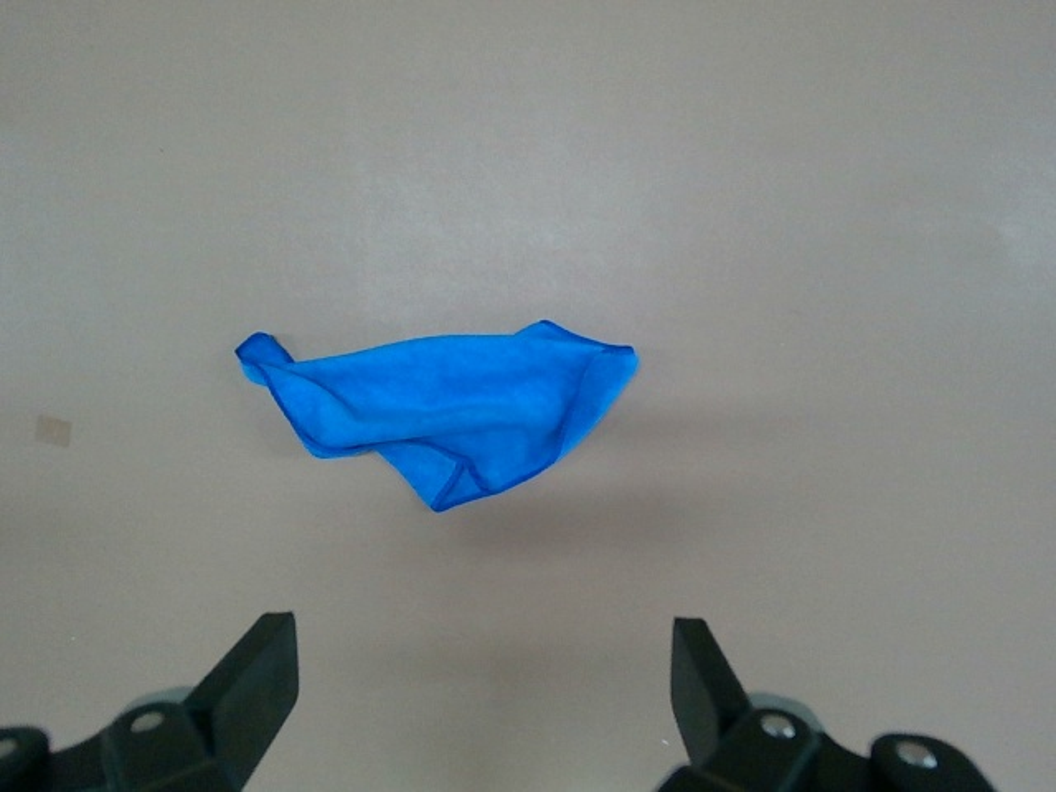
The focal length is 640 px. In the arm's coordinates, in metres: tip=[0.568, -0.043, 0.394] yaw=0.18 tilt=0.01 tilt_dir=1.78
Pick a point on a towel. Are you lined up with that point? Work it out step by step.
Towel: pixel (471, 413)
Where the gripper would land: (515, 420)
Offset right in the image ~ -0.038 m
Offset up in the image ~ 0.007 m
Image right, in the arm's axes = (cos(yaw), sin(yaw)) = (cos(0.18), sin(0.18)) = (0.984, 0.179)
Image up, in the arm's axes = (-sin(yaw), cos(yaw)) = (-0.179, 0.984)
Move = offset right * image right + offset up * image up = -0.038 * (0.984, 0.179) + 0.007 * (-0.179, 0.984) = (-0.039, 0.000) m
Goal = tip + move = (0.568, -0.043) + (-0.039, 0.000) = (0.529, -0.043) m
Distance to move = sqrt((-0.039)**2 + 0.000**2) = 0.039 m
Lined up (within 0.02 m)? 0.039 >= 0.02, so no
